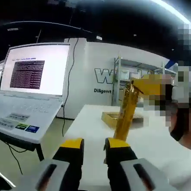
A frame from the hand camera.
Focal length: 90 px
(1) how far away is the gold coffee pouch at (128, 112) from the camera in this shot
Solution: Approximately 0.12 metres.
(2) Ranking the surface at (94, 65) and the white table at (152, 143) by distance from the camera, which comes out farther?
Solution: The surface at (94, 65).
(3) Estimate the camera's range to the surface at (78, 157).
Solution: Approximately 0.07 metres.
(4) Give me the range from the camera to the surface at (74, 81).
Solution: Approximately 2.57 metres.
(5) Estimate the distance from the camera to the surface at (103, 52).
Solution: Approximately 2.70 metres.
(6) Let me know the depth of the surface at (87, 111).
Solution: Approximately 0.77 metres.
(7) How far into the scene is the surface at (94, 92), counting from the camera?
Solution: Approximately 2.76 metres.
